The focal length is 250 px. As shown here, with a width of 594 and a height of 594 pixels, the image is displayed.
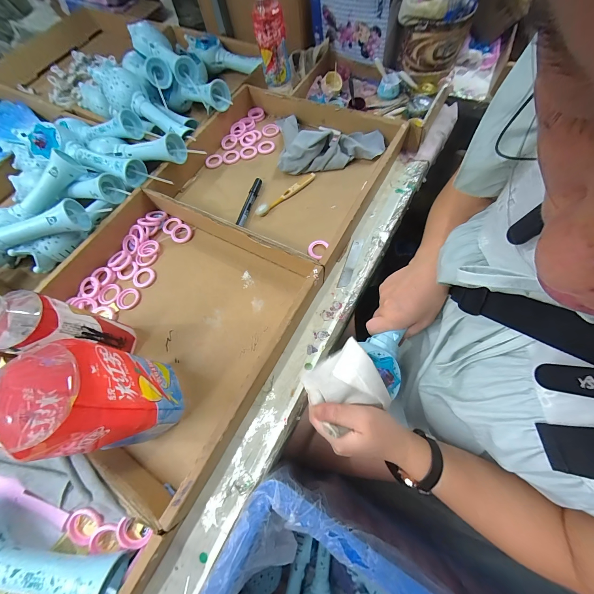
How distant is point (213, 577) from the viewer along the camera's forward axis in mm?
252

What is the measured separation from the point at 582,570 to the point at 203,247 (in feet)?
1.909

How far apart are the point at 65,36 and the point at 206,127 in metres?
0.771

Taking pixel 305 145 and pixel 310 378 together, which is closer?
pixel 310 378

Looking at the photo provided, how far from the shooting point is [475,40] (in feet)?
1.914

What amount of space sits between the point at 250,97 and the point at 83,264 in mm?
498

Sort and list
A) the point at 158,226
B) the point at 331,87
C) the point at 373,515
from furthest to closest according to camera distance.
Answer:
the point at 331,87 → the point at 158,226 → the point at 373,515

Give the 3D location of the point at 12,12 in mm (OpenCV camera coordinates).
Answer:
(-1305, -1303, 1152)

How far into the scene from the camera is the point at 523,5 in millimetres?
530

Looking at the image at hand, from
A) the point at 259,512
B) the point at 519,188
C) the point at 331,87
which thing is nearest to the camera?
the point at 519,188

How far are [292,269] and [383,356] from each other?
0.193 meters

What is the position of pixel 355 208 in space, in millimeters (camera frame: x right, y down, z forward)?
(92, -139, 393)

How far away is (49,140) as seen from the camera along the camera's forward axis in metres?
0.440

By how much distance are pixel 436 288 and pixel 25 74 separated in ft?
4.615

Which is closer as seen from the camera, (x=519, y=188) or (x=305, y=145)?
(x=519, y=188)

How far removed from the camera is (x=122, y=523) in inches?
10.45

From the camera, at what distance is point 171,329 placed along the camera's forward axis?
1.293ft

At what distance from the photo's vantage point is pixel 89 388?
0.211 m

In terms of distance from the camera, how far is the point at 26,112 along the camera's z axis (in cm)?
62.0

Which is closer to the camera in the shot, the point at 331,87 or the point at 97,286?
the point at 97,286

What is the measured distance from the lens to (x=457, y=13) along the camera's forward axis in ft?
1.532

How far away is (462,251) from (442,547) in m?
0.494

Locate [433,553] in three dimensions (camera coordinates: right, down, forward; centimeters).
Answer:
(21.3, 40.2, 39.5)
